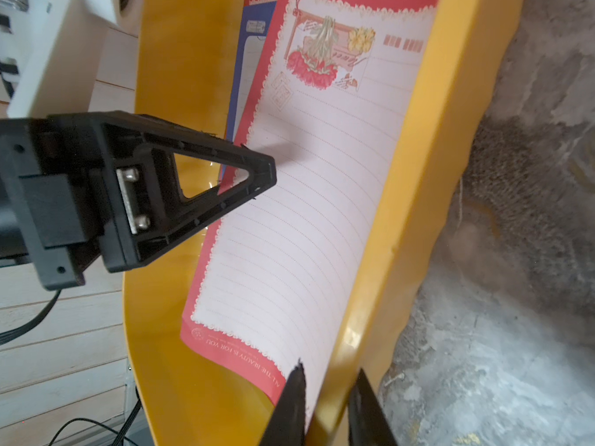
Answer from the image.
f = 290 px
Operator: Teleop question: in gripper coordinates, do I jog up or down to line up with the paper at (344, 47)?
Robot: Up
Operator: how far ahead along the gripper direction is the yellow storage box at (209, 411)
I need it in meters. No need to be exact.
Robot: 0.07 m
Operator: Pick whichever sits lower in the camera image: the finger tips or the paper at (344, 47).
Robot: The finger tips
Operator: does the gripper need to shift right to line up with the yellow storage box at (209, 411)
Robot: No
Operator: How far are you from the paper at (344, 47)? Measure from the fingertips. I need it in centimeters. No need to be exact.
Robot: 15 cm
